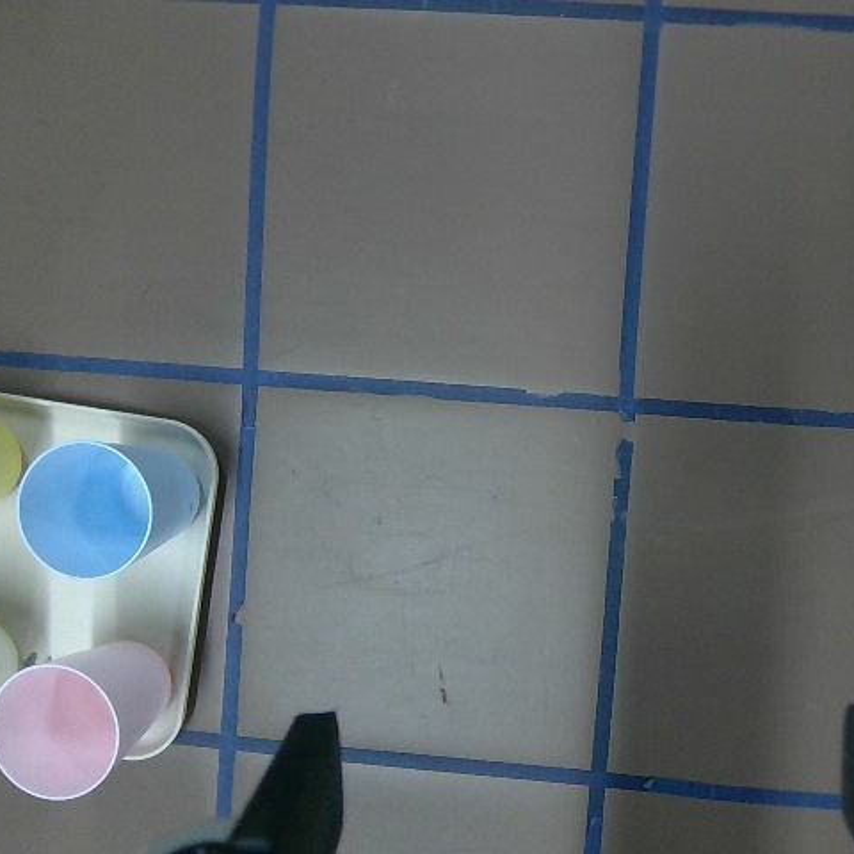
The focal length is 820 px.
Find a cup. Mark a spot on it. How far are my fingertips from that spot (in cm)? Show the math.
Where the fingertips would meet: pixel (586, 726), depth ≈ 16.0 cm
Cup: pixel (68, 716), depth ≈ 50.2 cm
Forward = object depth − fingertip depth = 50.2 − 16.0 = 34.2 cm
Right of the fingertips ≈ -29.0 cm
Down from the fingertips ≈ 11.7 cm
Distance = √(forward² + right² + down²) = √(34.2² + (-29.0)² + 11.7²) = 46.3 cm
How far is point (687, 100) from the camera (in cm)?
50.0
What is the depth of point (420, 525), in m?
0.523
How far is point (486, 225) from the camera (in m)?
0.510
